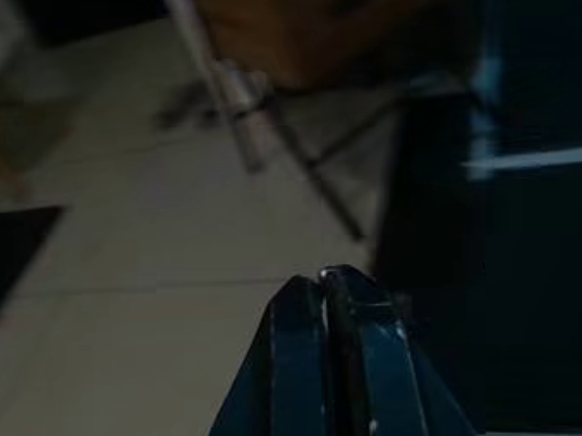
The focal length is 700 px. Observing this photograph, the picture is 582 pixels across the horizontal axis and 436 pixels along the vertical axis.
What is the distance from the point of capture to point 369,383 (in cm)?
7.4

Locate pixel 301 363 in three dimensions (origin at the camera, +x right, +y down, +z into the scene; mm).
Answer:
(1, 16, 78)

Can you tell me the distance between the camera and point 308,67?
1074 millimetres

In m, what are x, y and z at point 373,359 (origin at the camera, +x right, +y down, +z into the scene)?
(0.009, 0.015, 0.075)

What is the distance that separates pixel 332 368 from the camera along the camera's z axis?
7.9 cm

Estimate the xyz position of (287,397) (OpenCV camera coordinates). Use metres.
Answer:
(0.000, 0.019, 0.077)

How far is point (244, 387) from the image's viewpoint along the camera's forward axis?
8.9cm

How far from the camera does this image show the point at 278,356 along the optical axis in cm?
8.1

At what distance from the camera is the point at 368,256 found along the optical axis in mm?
1325

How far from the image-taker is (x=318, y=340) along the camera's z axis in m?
0.08

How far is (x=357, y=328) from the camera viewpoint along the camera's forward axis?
3.06 inches

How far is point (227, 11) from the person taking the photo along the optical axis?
3.735 ft
